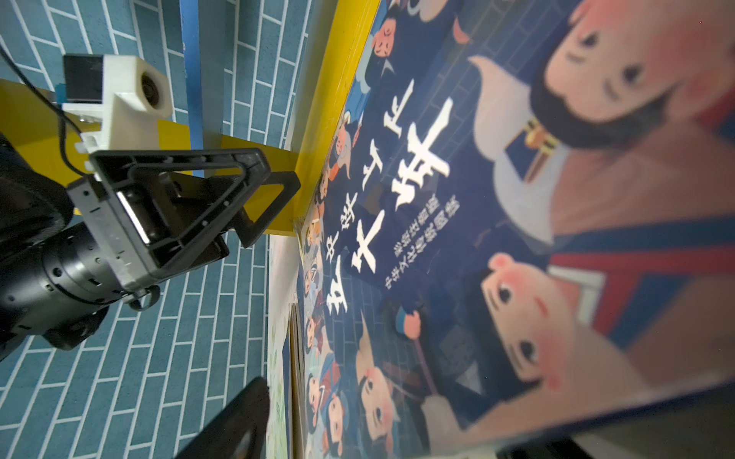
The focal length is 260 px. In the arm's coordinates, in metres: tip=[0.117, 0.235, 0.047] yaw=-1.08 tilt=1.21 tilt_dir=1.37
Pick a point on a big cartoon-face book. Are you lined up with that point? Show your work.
Big cartoon-face book: pixel (501, 179)
Where the gripper would land if lowered vertically: (371, 388)
Offset right in the picture ≈ 0.053 m
Offset up in the picture ≈ 0.058 m
Picture right, in the arm's axes = (cos(yaw), sin(yaw)) = (cos(-1.08), sin(-1.08)) = (0.471, -0.882)
Picture up, in the arm's axes = (-sin(yaw), cos(yaw)) = (0.882, 0.471)
Move = offset right × picture right + offset up × picture up = 0.053 × (0.471, -0.882) + 0.058 × (0.882, 0.471) = (0.076, -0.019) m
Goal = tip + move = (0.117, 0.235) + (0.076, -0.019) = (0.193, 0.216) m
Distance to move = √(0.076² + (-0.019)²) = 0.078 m
Lined up (within 0.02 m)? 0.078 ≥ 0.02, so no
